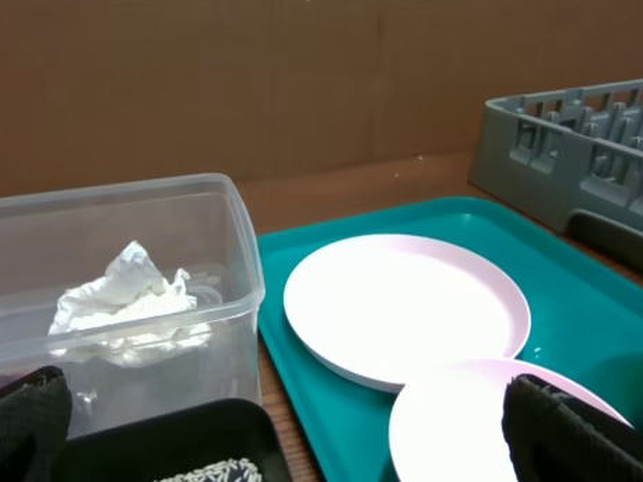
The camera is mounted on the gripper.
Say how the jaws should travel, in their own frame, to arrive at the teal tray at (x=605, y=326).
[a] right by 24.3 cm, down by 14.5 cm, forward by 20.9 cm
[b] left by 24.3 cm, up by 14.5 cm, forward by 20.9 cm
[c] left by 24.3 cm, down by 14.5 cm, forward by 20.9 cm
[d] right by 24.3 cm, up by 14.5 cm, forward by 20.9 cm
[a]
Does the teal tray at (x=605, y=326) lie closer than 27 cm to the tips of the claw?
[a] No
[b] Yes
[a]
